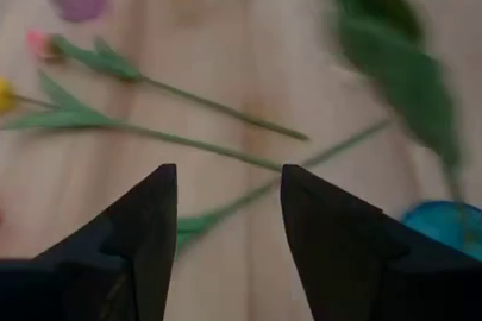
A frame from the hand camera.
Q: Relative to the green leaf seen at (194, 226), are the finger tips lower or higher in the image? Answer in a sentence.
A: The finger tips are higher in the image.
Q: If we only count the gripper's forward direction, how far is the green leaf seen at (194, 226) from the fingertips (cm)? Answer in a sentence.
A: Along the tool axis, the green leaf seen at (194, 226) sits beyond the tool tip by 16.6 centimeters.
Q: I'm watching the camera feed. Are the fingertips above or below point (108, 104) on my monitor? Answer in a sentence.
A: The fingertips appear below point (108, 104) in the frame.
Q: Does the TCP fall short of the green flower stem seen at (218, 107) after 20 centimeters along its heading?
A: yes
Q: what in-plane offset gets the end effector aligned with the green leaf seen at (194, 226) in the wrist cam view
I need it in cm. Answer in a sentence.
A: The sideways and vertical offset from the gripper's axis to the green leaf seen at (194, 226) is 1.4 centimeters left and 13.4 centimeters down.
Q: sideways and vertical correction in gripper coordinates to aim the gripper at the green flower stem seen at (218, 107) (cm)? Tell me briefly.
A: You'd move 0.8 centimeters right and 6.4 centimeters down.
